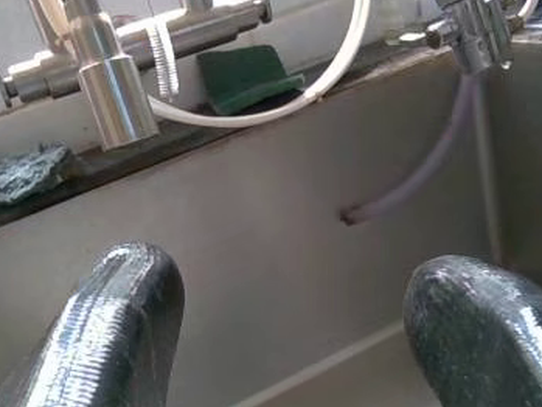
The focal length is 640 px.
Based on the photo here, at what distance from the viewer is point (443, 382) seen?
3.60 inches

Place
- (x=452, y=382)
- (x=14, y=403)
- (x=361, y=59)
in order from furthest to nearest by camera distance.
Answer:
(x=361, y=59)
(x=452, y=382)
(x=14, y=403)

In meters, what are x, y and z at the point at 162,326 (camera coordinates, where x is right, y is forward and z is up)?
(-0.015, 0.084, -0.017)

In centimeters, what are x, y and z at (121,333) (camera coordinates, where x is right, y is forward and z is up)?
(-1.7, 6.8, -1.5)

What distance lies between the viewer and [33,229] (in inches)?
15.80

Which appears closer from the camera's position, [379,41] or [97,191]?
[97,191]

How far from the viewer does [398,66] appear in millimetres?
479

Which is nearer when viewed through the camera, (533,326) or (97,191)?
(533,326)

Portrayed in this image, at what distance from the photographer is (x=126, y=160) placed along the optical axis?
1.367ft

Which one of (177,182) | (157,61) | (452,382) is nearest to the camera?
(452,382)

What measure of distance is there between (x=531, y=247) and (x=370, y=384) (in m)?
0.178

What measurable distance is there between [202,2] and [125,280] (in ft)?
1.225

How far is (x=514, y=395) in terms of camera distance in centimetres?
6.8

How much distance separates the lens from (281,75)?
48.2cm

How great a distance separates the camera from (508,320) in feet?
0.238

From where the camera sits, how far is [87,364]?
0.062 metres

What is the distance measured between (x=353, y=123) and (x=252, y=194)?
0.315ft

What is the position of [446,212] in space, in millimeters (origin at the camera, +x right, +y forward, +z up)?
(153, 540, -8)

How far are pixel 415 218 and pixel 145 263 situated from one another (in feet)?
1.517

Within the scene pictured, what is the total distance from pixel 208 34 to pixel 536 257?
32.3cm

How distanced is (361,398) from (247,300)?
4.83 inches

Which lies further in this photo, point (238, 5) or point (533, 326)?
point (238, 5)

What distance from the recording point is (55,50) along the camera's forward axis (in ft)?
1.297
